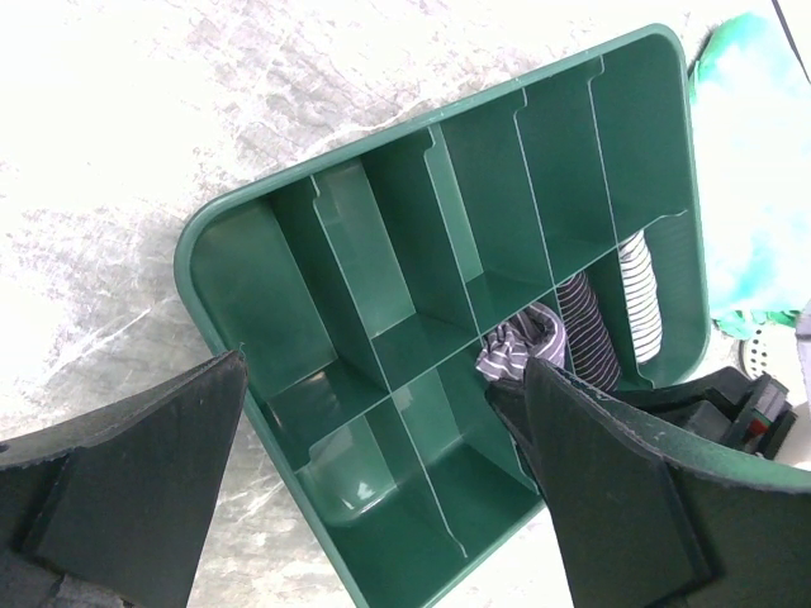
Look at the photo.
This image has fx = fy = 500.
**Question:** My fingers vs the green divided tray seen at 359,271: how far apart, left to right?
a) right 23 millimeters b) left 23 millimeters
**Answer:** b

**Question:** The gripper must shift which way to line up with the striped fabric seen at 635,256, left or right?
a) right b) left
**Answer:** a

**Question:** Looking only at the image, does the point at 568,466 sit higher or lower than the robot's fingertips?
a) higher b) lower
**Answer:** b

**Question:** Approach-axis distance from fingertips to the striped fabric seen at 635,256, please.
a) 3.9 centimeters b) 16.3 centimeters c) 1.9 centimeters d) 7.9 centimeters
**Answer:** b

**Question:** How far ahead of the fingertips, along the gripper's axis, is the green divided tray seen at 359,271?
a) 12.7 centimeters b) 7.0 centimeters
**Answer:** a

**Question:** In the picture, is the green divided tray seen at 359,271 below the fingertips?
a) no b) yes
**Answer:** a

